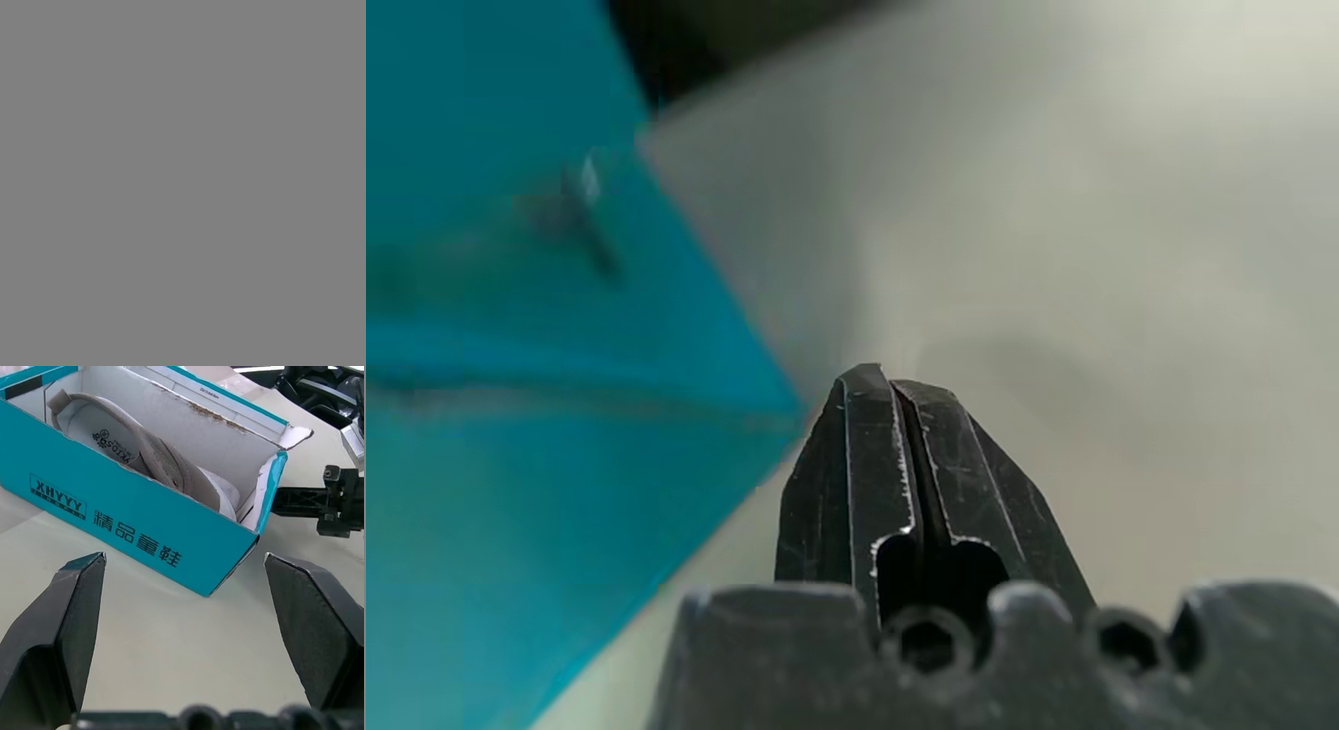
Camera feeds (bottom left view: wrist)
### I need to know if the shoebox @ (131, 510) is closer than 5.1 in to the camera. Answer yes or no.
No.

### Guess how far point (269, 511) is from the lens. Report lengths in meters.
0.212 m.

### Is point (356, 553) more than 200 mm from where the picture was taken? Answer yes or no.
Yes.

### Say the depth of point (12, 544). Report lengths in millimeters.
224 mm.

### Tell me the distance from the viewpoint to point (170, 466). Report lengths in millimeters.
238 mm.

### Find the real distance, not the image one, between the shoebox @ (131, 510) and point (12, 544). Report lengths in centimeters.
9.9 cm.

